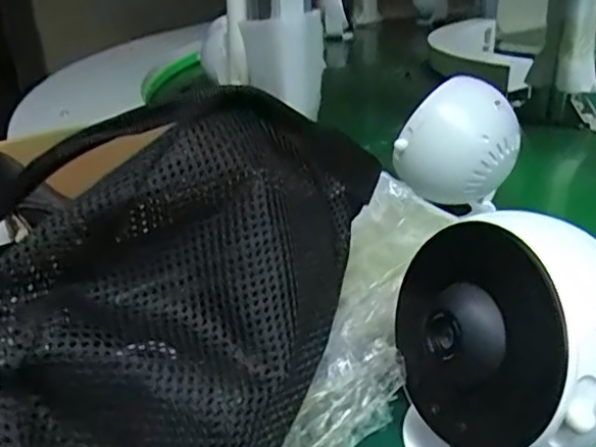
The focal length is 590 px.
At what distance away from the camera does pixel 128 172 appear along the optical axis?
0.813 feet

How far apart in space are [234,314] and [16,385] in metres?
0.083

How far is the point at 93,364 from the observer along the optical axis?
206 millimetres

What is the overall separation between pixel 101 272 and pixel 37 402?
0.060 metres

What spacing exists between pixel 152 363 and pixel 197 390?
0.73 inches

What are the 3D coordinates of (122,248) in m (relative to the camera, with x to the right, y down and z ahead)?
(-0.072, 0.010, 0.245)

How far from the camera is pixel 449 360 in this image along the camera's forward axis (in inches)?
9.69

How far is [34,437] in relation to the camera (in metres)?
0.196

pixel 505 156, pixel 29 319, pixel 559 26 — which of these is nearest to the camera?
pixel 29 319

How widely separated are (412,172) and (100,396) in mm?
361

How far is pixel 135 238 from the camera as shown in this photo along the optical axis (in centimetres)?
24.7

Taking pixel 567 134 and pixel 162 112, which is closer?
pixel 162 112

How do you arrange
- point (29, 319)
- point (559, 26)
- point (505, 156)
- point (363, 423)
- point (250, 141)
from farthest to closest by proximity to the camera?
1. point (559, 26)
2. point (505, 156)
3. point (250, 141)
4. point (363, 423)
5. point (29, 319)

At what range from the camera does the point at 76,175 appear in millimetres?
283

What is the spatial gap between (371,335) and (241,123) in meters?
0.123

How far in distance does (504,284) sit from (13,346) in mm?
183

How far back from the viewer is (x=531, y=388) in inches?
8.79

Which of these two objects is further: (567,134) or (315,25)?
(567,134)

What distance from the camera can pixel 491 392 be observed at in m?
0.239

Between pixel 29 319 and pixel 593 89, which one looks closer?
pixel 29 319

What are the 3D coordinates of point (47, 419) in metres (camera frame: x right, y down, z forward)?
(-0.084, 0.066, 0.199)

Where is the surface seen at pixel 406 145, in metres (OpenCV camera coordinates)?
(0.091, -0.065, 0.495)

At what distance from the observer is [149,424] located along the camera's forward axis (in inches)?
8.24
